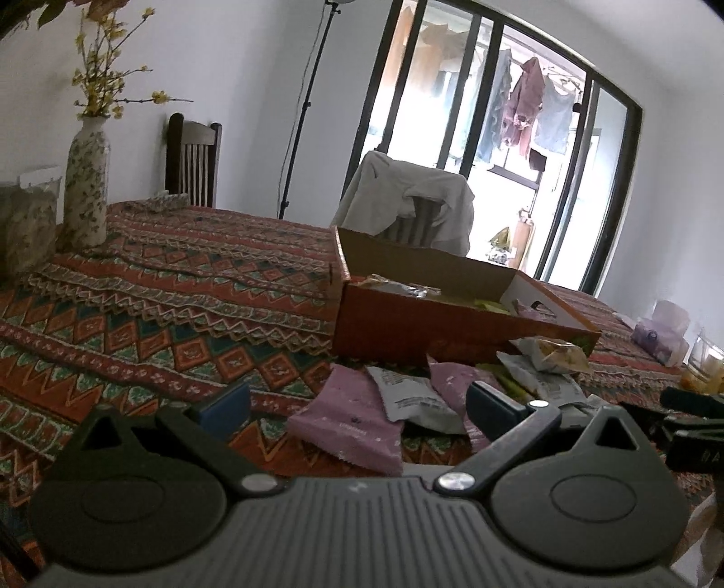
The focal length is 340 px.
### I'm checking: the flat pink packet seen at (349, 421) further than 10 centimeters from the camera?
Yes

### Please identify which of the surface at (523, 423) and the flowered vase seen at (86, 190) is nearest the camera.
surface at (523, 423)

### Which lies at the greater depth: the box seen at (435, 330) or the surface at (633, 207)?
surface at (633, 207)

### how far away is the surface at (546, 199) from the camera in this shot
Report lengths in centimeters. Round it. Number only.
356

